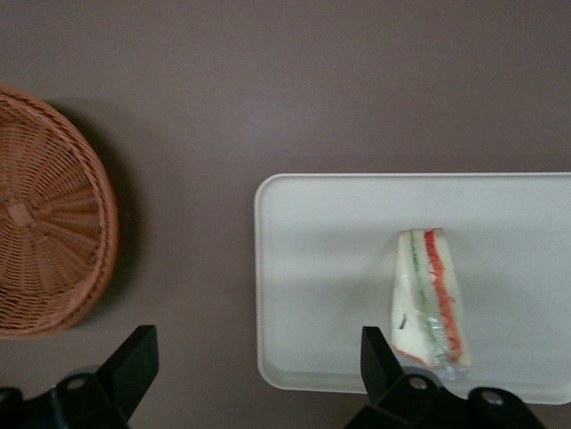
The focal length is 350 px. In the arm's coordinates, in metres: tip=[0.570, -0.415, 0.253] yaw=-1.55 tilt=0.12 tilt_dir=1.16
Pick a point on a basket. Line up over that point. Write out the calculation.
Basket: at (58, 209)
Going straight down, the gripper lands at: (300, 239)
Offset right in the image ≈ -0.294 m
Offset up in the image ≈ 0.038 m
Image right, in the arm's axes = (cos(yaw), sin(yaw)) = (cos(-1.55), sin(-1.55)) = (0.021, -1.000)
Image up, in the arm's axes = (-sin(yaw), cos(yaw)) = (1.000, 0.021)
Move = offset right × image right + offset up × image up = -0.294 × (0.021, -1.000) + 0.038 × (1.000, 0.021) = (0.032, 0.295) m
New position = tip + move = (0.570, -0.415) + (0.032, 0.295) = (0.602, -0.120) m
Distance to move = √(0.032² + 0.295²) = 0.297 m
Lined up before the move (within 0.02 m)? 0.297 ≥ 0.02, so no
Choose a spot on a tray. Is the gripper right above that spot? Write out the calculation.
Tray: at (327, 228)
Going straight down, the gripper lands at: (300, 239)
Offset right in the image ≈ 0.032 m
Offset up in the image ≈ 0.013 m
Image right, in the arm's axes = (cos(yaw), sin(yaw)) = (cos(-1.55), sin(-1.55)) = (0.021, -1.000)
Image up, in the arm's axes = (-sin(yaw), cos(yaw)) = (1.000, 0.021)
Move = offset right × image right + offset up × image up = 0.032 × (0.021, -1.000) + 0.013 × (1.000, 0.021) = (0.014, -0.032) m
New position = tip + move = (0.570, -0.415) + (0.014, -0.032) = (0.584, -0.447) m
Distance to move = √(0.014² + (-0.032)²) = 0.035 m
Lined up (within 0.02 m)? 0.035 ≥ 0.02, so no
